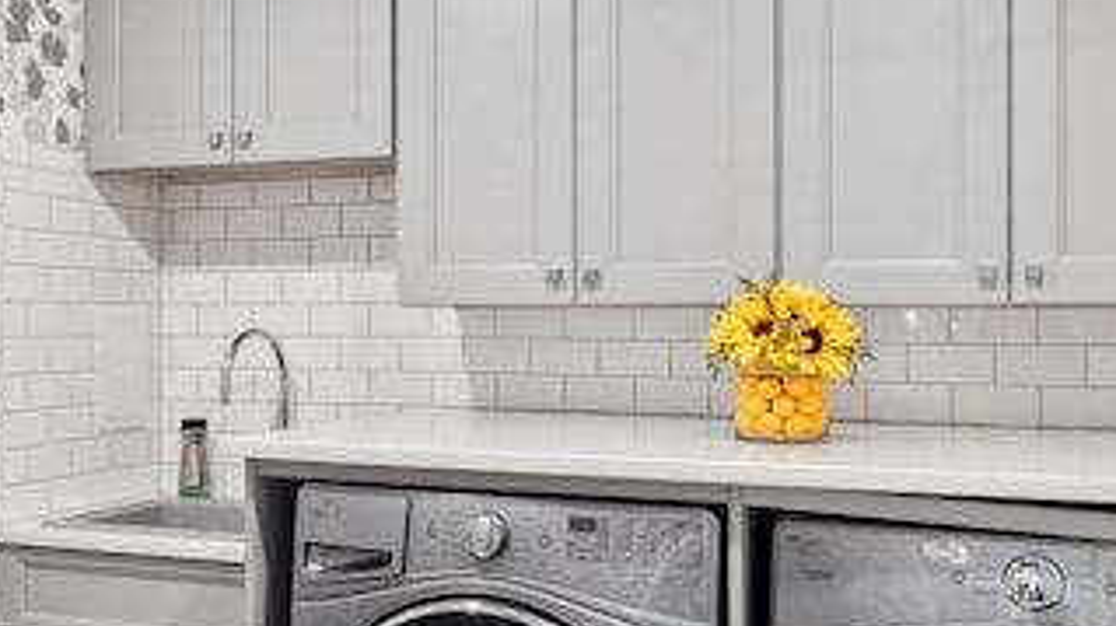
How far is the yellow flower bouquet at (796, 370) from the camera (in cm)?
253.1
